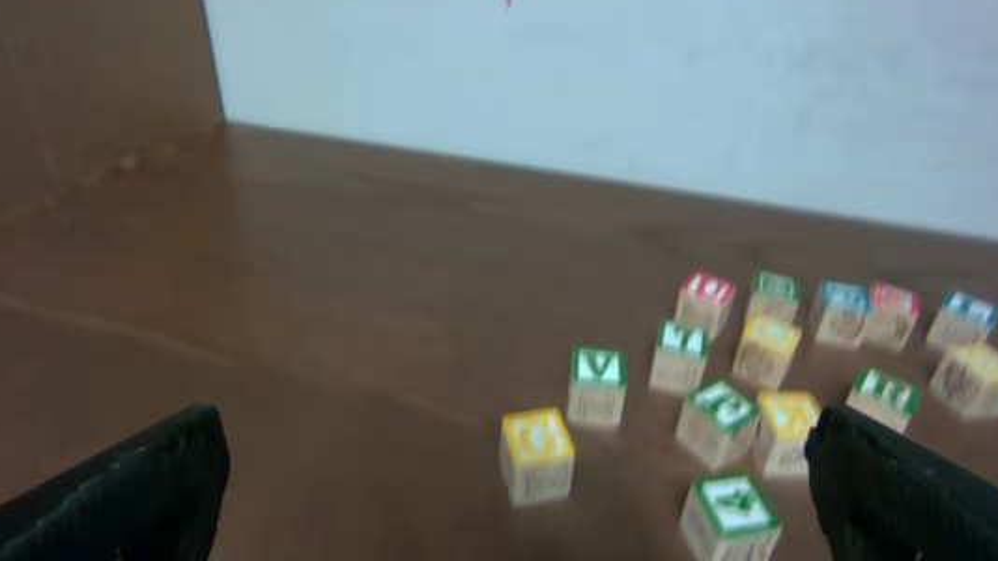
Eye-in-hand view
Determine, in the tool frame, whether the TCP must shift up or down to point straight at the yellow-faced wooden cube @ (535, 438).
down
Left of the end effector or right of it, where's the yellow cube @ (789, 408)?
right
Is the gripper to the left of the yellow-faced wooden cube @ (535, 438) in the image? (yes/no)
yes
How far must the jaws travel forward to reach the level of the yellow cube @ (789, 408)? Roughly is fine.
18 centimeters
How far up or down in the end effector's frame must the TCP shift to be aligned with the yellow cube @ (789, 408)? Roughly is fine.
16 centimeters down
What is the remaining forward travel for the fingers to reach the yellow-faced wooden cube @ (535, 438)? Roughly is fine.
15 centimeters
